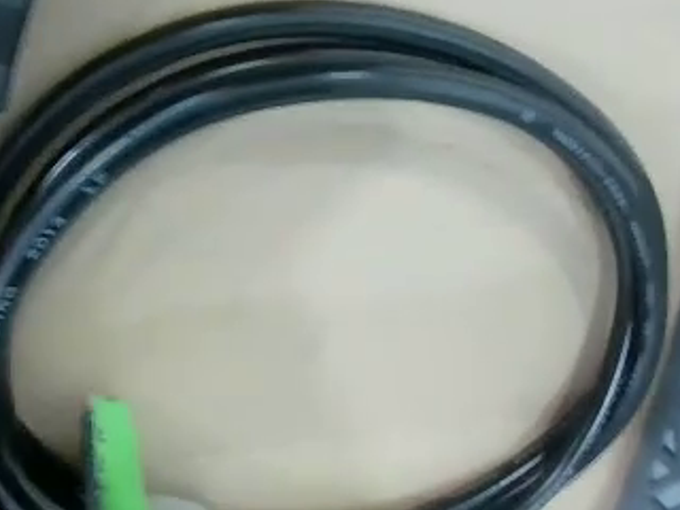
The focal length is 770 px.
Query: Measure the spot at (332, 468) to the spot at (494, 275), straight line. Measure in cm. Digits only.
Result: 5.6
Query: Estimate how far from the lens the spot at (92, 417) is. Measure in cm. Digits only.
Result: 13.3
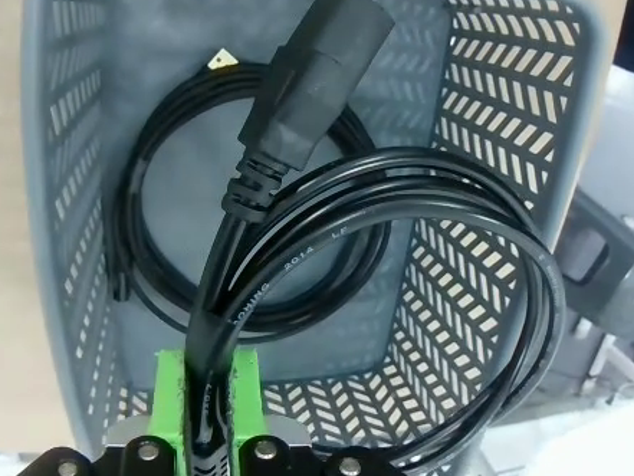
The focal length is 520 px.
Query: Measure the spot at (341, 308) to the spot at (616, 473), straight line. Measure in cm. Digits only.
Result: 59.4
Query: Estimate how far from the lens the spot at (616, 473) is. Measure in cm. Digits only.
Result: 64.3
